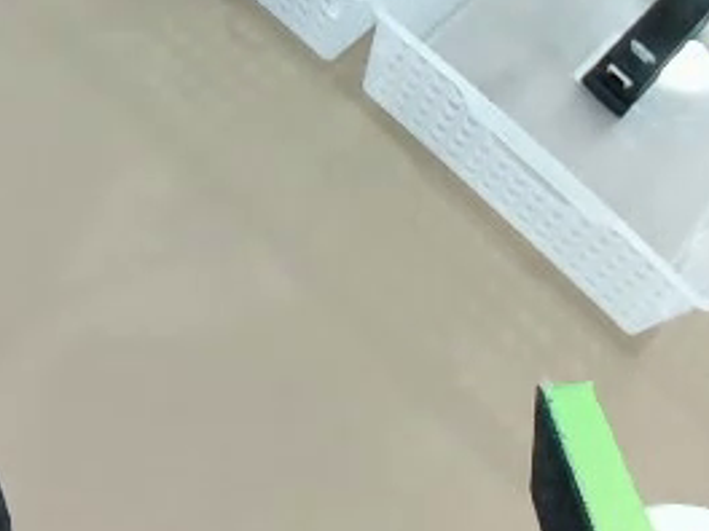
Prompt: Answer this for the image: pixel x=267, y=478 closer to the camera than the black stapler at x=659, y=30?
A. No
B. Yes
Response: B. Yes

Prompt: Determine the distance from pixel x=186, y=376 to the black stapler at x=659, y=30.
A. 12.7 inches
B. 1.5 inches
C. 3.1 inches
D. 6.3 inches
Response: A. 12.7 inches

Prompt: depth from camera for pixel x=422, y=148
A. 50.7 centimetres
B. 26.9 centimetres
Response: A. 50.7 centimetres

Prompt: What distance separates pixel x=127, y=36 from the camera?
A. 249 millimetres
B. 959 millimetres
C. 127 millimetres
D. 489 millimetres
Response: D. 489 millimetres

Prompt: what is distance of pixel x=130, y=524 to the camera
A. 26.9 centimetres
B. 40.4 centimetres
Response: B. 40.4 centimetres

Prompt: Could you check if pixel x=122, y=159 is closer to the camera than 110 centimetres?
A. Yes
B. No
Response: A. Yes

